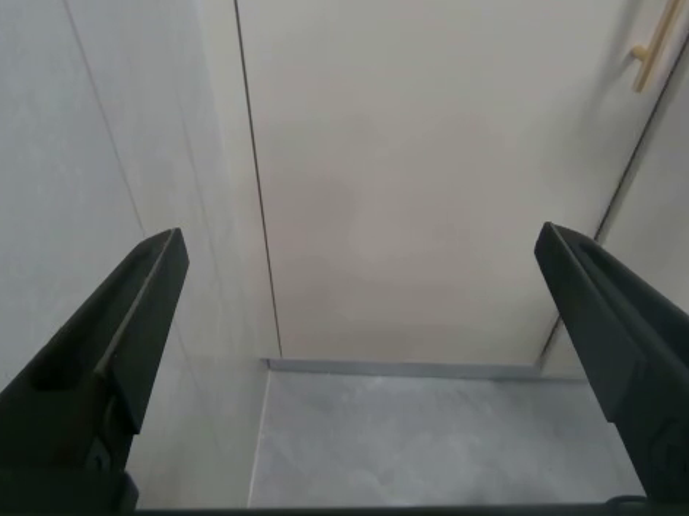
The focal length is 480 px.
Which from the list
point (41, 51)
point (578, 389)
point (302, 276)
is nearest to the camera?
point (41, 51)

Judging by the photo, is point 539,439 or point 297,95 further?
point 539,439

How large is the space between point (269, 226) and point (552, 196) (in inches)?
13.00

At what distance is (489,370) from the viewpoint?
2.777 feet

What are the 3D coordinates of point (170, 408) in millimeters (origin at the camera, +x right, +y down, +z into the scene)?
(-143, 123, 382)

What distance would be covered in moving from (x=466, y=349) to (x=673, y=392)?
680 millimetres

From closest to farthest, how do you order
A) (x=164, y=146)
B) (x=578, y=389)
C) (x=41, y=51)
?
1. (x=41, y=51)
2. (x=164, y=146)
3. (x=578, y=389)

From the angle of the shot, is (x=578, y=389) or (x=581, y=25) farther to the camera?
(x=578, y=389)

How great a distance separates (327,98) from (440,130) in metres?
0.120

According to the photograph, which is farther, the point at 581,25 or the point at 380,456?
the point at 380,456

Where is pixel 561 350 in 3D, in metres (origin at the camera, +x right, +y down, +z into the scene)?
(0.339, 0.145, 0.751)

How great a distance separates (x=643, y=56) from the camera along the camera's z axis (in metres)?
0.438

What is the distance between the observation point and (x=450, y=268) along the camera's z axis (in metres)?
0.623

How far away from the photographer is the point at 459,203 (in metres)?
0.554

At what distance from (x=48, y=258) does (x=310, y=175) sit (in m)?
0.343

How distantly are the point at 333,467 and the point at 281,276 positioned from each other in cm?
34.1

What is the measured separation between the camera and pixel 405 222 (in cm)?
57.2

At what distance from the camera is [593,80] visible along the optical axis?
457 millimetres

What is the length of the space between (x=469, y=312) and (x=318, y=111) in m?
0.364

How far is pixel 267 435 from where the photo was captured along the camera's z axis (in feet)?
2.565

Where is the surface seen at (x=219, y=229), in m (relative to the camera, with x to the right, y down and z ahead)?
(-0.131, -0.030, 0.495)

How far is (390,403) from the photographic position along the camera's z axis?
0.828m

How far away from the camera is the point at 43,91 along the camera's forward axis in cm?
20.5
